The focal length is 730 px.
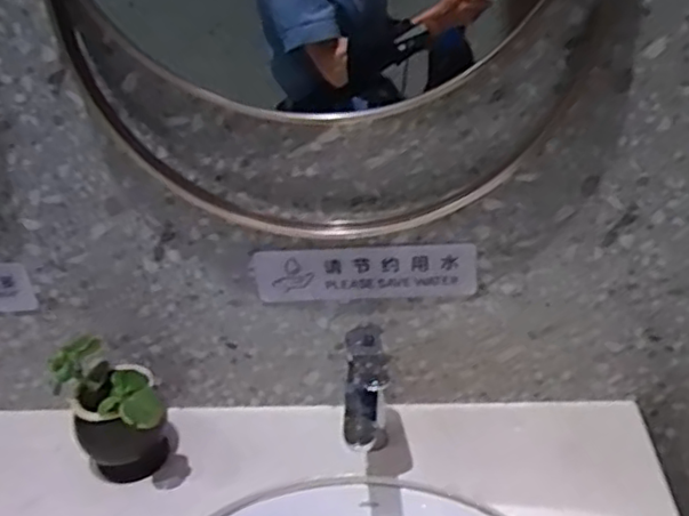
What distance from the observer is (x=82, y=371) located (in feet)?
3.243

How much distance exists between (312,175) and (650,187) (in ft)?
1.330

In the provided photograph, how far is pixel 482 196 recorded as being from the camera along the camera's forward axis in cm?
88.5

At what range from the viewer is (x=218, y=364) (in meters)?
1.057

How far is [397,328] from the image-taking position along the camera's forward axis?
100.1 centimetres

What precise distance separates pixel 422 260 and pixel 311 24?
25.11 inches

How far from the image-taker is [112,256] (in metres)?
0.966

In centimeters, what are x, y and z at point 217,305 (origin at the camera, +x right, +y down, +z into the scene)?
(-17.5, 6.5, 100.8)

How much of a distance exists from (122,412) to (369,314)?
13.41 inches

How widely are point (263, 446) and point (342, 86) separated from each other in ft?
2.511

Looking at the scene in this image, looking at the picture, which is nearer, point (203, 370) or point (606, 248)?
point (606, 248)

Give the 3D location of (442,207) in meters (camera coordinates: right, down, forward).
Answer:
(0.118, -0.061, 0.876)

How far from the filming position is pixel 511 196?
2.926ft

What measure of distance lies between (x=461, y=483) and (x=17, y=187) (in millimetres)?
688

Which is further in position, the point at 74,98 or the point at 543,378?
the point at 543,378

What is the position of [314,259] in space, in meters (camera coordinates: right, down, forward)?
(-0.039, 0.002, 0.954)

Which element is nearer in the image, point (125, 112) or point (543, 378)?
point (125, 112)

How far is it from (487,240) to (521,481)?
0.319 meters

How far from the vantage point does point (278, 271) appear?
3.173 ft

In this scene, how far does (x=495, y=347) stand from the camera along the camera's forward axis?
1.008 m

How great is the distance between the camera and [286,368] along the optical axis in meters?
1.056
